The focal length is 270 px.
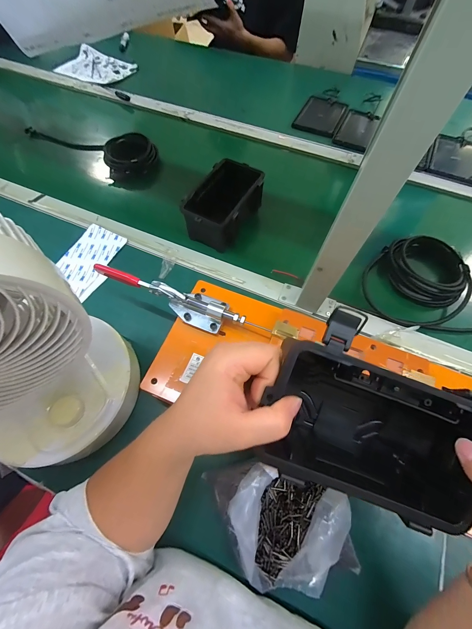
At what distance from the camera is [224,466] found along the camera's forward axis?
36.8cm

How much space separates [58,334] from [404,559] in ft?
1.618

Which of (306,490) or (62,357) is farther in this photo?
(306,490)

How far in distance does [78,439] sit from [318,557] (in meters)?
0.312

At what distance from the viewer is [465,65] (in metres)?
0.171

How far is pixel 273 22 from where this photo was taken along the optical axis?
3.625 ft

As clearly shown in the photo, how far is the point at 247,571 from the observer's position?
0.961 feet

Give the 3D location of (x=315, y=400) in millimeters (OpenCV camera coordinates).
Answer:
(82, 88, 277)

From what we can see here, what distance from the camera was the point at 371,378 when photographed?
22.1cm

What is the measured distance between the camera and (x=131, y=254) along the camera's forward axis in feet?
1.760

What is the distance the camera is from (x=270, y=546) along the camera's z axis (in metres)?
0.313

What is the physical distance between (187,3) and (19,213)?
0.731 metres

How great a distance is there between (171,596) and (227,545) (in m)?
0.091

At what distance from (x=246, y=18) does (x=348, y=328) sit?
1518 mm

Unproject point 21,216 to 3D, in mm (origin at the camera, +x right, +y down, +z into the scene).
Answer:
(-583, -267, 732)

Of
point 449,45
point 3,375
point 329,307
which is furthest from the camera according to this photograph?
point 329,307

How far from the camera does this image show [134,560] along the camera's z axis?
0.267m

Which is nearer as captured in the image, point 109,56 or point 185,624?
point 185,624

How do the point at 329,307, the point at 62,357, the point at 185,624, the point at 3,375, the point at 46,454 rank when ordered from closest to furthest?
the point at 185,624 → the point at 3,375 → the point at 62,357 → the point at 46,454 → the point at 329,307

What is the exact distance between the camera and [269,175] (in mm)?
1211

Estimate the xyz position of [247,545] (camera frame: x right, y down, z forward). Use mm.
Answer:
(13, 256, 299)

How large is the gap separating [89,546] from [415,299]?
591mm

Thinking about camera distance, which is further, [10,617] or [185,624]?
[185,624]
